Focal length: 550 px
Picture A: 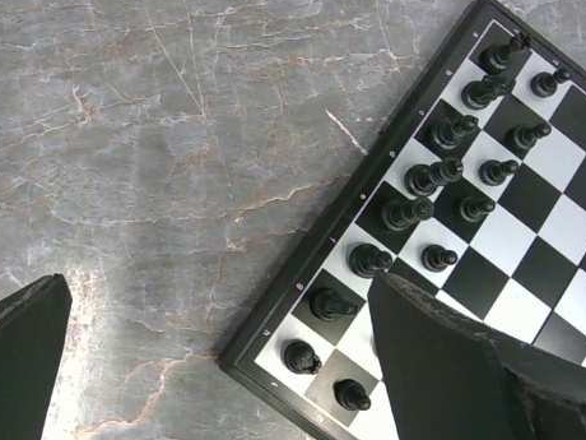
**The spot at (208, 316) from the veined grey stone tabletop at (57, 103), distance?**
Roughly 15.0 cm

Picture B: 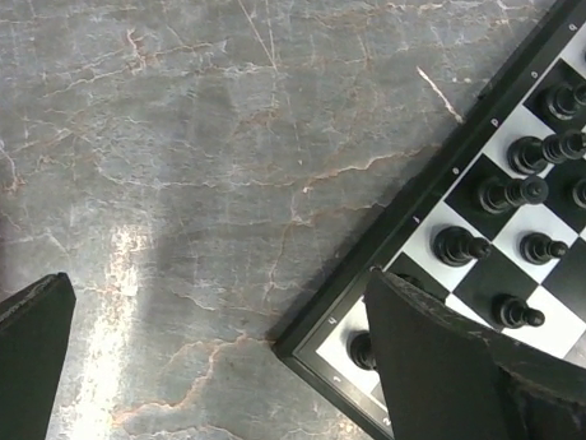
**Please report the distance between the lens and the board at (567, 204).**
Roughly 28.7 cm

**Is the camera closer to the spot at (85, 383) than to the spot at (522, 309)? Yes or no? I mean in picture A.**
Yes

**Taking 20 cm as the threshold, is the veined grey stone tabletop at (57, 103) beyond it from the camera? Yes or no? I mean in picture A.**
Yes

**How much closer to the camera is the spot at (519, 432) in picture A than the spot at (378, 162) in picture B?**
20.8 cm

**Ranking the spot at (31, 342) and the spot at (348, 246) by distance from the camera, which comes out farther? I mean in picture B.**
The spot at (348, 246)

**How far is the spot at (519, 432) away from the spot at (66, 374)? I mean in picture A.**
Roughly 26.5 cm

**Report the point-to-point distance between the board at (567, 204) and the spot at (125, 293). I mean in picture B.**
Roughly 22.3 cm

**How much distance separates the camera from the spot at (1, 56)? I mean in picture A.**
Roughly 29.9 cm

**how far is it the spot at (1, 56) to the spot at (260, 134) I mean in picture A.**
Roughly 15.7 cm

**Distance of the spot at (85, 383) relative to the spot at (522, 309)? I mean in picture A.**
Roughly 25.4 cm

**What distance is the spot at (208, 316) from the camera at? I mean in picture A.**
Roughly 31.1 cm

